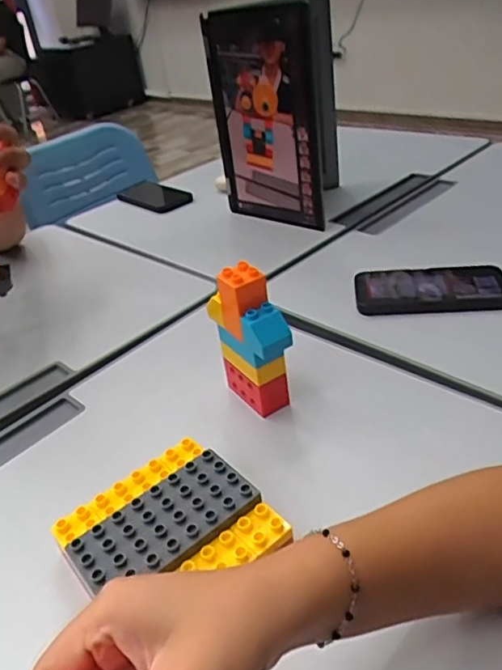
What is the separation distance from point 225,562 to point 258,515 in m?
0.040

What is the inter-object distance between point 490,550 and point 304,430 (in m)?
0.228

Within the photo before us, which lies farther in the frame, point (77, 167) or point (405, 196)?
point (77, 167)

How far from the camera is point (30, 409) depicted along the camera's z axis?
1.960ft

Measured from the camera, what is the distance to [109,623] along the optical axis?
0.240 metres

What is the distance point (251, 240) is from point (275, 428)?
49.4 cm

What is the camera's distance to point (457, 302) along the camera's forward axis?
61.9cm

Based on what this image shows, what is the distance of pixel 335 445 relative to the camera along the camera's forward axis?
509mm

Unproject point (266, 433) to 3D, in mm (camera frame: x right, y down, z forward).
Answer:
(14, 89, 516)

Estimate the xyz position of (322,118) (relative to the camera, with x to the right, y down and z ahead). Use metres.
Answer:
(0.124, -0.372, 0.969)

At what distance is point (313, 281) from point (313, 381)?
0.167 metres

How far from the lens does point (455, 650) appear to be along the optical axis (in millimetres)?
346

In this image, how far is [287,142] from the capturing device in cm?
81.1

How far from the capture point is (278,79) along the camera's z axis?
2.522 feet

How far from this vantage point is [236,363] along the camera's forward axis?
1.753ft

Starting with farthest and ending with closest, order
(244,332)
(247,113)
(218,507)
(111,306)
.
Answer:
(247,113) > (111,306) > (244,332) > (218,507)

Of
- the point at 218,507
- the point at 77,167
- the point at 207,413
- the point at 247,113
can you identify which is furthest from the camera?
the point at 77,167

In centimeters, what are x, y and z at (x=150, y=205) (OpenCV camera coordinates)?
(-18.3, -23.6, 103.4)

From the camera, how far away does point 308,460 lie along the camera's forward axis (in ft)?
1.590

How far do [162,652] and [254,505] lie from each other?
0.184 metres

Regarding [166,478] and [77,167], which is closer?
[166,478]

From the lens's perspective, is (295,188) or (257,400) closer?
(257,400)

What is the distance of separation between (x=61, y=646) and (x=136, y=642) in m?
0.032
